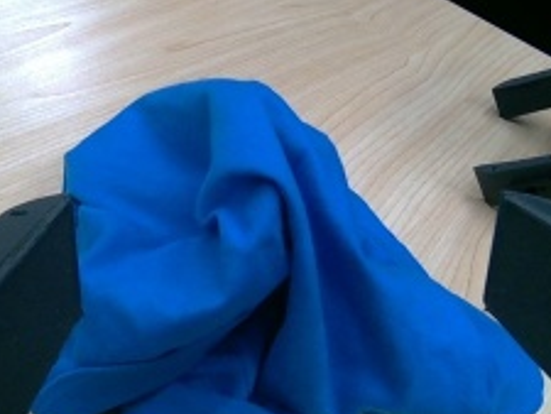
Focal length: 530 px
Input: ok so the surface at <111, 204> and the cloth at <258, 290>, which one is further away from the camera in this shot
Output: The surface at <111, 204> sits farther back.
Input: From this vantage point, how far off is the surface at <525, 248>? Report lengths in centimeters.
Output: The surface at <525, 248> sits about 9.2 centimeters away.
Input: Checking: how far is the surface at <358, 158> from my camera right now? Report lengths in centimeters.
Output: It's roughly 30.1 centimeters from the lens.
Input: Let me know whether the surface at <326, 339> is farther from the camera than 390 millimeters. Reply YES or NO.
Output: NO
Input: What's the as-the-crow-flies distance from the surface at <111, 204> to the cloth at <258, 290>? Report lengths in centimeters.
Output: It's about 6.6 centimeters.
